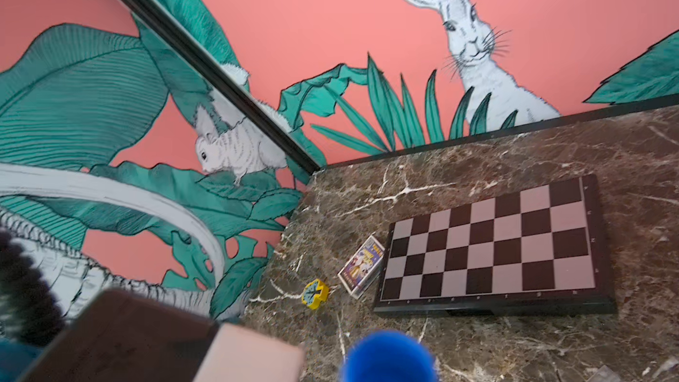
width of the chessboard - 5.7in
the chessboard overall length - 10.7in
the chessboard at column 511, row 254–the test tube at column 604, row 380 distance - 5.5in
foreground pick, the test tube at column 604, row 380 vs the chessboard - The test tube
